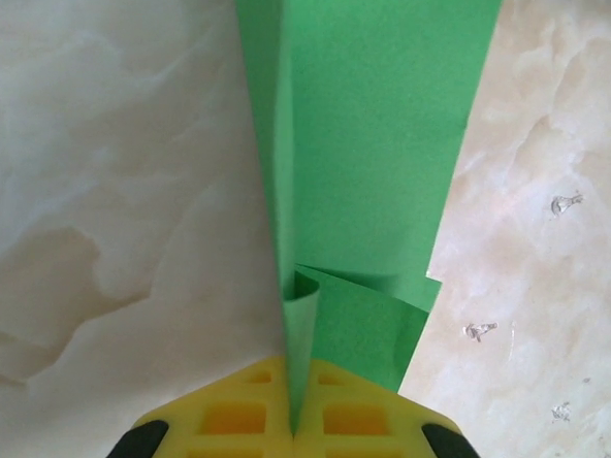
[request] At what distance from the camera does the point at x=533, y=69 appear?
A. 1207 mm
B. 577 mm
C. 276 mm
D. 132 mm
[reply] D. 132 mm
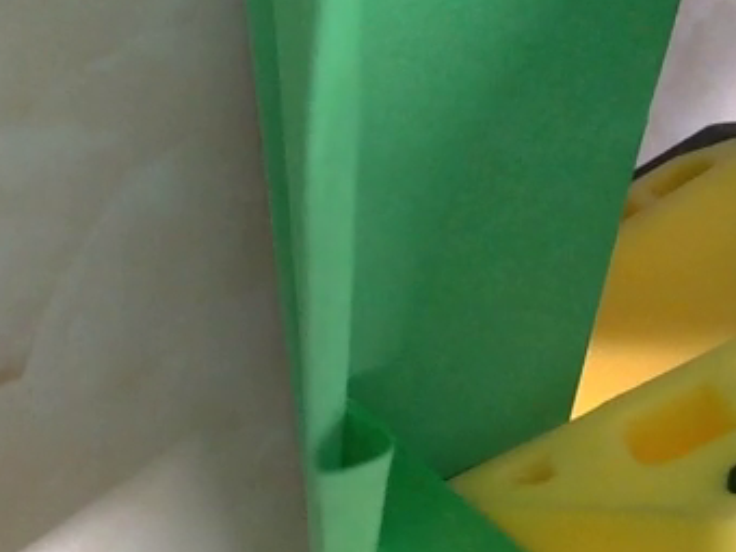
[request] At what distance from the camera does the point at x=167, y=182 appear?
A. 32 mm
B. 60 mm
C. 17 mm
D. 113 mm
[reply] D. 113 mm
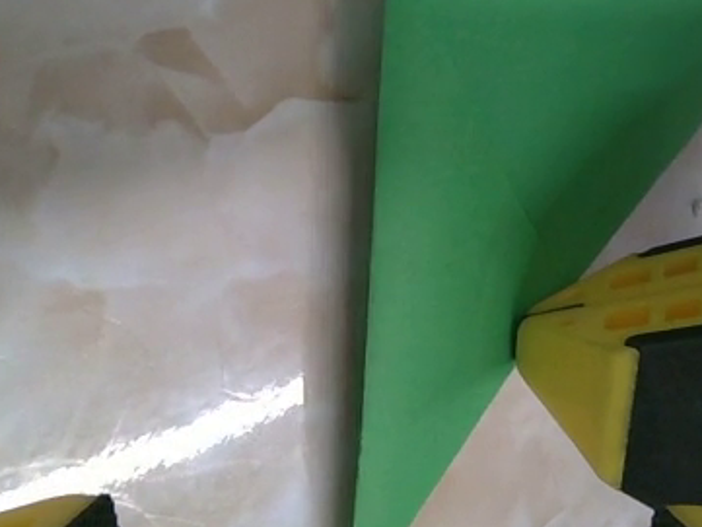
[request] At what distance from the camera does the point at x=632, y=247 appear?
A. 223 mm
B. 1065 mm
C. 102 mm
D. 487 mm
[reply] A. 223 mm
